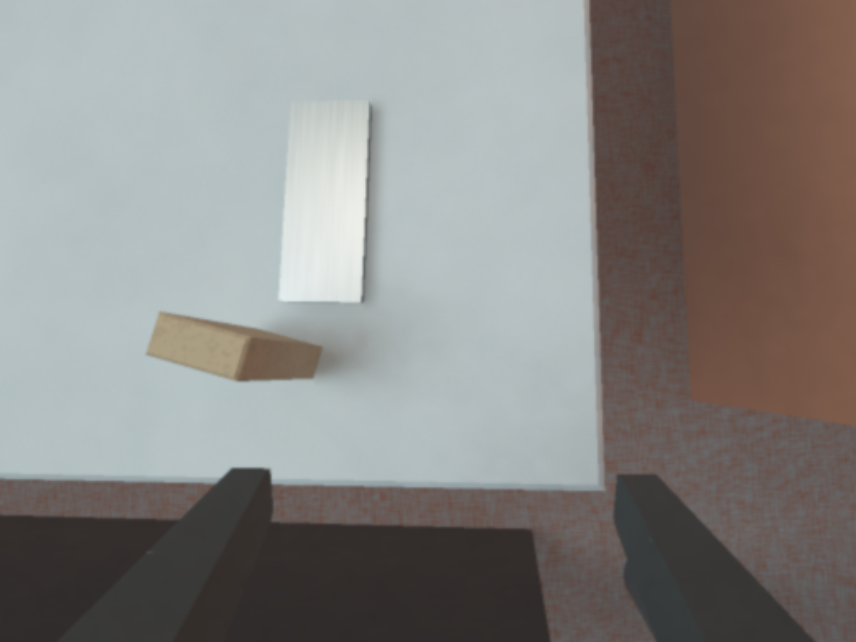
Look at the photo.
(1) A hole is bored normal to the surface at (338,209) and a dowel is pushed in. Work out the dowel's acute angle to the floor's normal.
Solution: 0°
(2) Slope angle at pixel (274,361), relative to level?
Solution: 90°
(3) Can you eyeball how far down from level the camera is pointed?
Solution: 82°
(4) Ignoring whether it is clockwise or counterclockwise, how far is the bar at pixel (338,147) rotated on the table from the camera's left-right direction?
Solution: 88°
